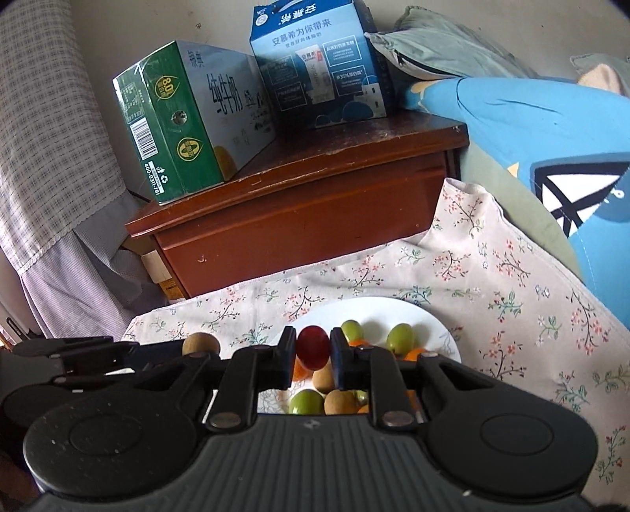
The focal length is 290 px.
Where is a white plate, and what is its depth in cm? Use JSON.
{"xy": [377, 315], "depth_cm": 31.9}
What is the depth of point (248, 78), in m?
0.465
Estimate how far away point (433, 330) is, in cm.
27.4
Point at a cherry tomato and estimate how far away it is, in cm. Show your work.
Location: (311, 345)
Edge pixels: (313, 325), (313, 370)
Apparent size = 370 − 325 = 45 px
True size ≈ 2.2 cm
Distance from the camera = focal length × true size ÷ apparent size = 290 × 2.2 ÷ 45 = 14.2 cm
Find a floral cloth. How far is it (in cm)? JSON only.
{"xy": [521, 319], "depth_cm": 24.7}
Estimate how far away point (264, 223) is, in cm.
39.5
